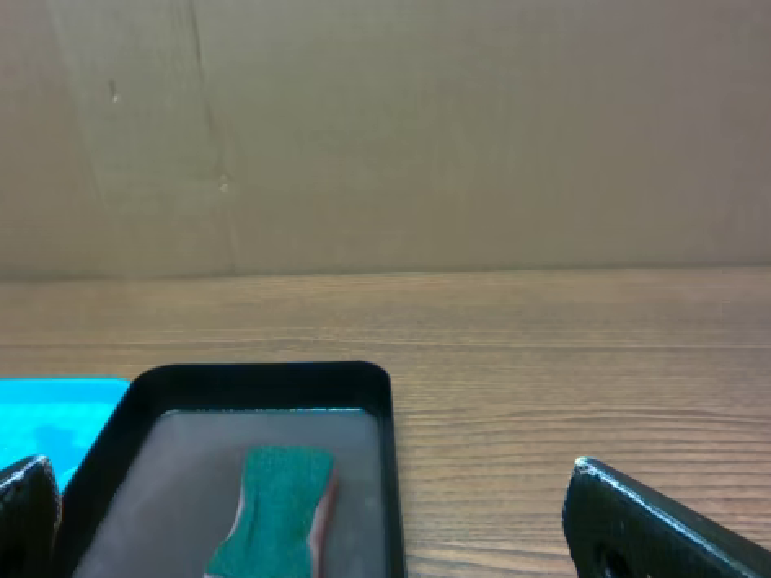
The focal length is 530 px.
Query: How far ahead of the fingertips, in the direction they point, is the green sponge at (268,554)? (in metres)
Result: 0.112 metres or so.
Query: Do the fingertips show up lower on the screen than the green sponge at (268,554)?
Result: No.
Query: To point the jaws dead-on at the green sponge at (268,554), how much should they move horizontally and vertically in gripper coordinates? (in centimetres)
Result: Move the gripper 2.1 centimetres left and 15.8 centimetres down.
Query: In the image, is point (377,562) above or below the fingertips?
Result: In the image, point (377,562) is below the fingertips.
